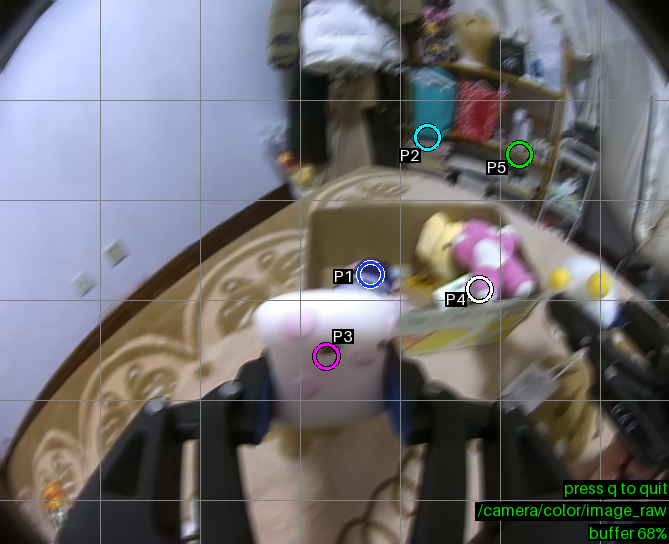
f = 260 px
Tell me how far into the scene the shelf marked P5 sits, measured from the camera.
It's 77.8 centimetres away.
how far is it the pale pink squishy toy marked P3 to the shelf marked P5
Best guess: 117.1 centimetres.
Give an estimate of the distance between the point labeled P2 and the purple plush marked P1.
Roughly 98.8 centimetres.
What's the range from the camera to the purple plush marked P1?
That's 28.9 centimetres.
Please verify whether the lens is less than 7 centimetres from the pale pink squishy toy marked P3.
no
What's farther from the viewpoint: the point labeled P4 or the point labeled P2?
The point labeled P2 is the farther one.
